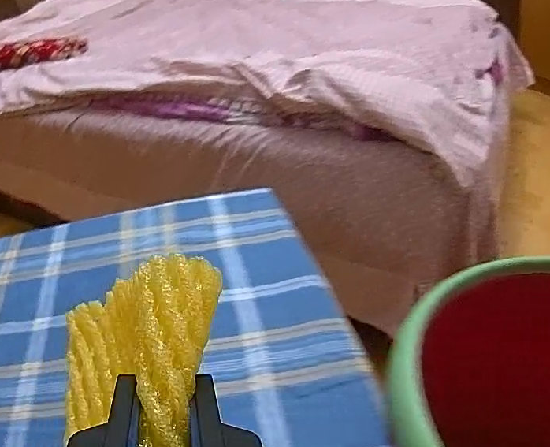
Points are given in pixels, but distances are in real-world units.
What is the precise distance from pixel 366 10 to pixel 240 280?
1.597 meters

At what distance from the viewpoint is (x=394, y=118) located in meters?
0.751

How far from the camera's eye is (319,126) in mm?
856

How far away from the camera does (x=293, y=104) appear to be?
2.791 feet

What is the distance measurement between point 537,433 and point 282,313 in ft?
0.885

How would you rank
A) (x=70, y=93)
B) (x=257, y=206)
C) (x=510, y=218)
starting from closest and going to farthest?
(x=257, y=206)
(x=70, y=93)
(x=510, y=218)

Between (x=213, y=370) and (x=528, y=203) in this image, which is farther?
(x=528, y=203)

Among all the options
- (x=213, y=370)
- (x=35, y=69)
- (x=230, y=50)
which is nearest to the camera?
(x=213, y=370)

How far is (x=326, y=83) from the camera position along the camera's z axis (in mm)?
815

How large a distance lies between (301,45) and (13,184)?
951 mm

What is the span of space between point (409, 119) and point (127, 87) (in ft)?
2.056

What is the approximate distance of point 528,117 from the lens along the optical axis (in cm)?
222.9

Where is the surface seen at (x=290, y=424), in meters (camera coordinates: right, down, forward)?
(0.012, 0.109, 0.253)

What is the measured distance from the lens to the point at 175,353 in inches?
4.93

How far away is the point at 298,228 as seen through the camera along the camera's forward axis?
0.903 metres

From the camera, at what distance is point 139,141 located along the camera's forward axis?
1.004m

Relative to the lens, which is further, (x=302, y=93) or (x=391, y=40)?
(x=391, y=40)

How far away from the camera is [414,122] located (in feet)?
2.425

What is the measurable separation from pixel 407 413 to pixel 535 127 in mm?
2329

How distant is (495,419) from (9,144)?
1.379m

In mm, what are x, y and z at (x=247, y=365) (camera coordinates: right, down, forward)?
(-16, 87, 293)

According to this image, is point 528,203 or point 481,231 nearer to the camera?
point 481,231

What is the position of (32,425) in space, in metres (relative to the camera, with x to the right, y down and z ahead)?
(-0.142, 0.122, 0.248)
